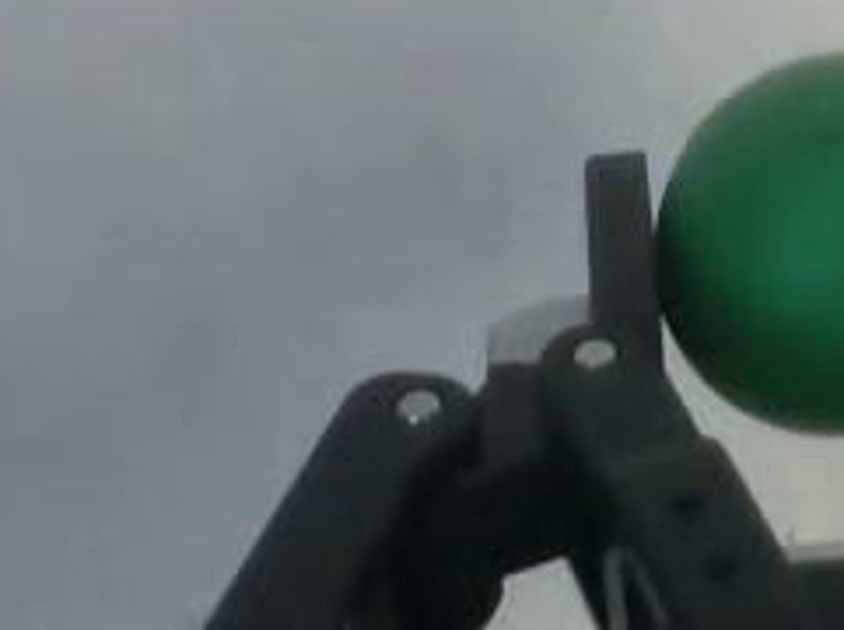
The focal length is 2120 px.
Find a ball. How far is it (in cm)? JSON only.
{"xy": [842, 239], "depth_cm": 19.8}
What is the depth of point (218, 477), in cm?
38.6
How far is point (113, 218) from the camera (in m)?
0.356
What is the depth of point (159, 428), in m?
0.380
